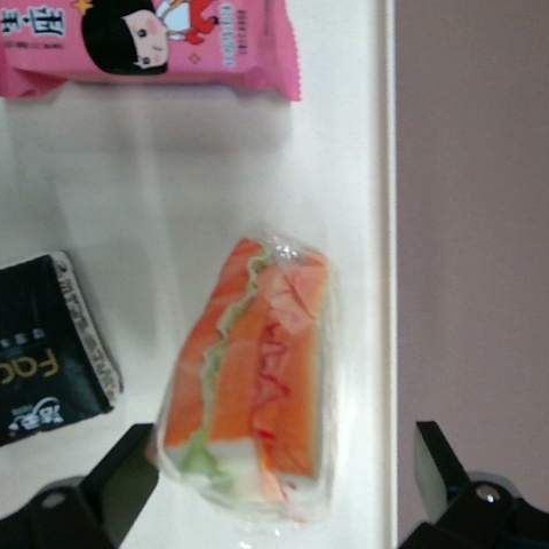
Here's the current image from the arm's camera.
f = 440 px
Between the black packet and the cream tray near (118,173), my fingertips are closest to the black packet.
The up/down offset of the sandwich from the tool axis, in the tool frame, is 2.7 centimeters up.
The lateral shift required before the jaws line up with the sandwich is 1.0 centimeters left.
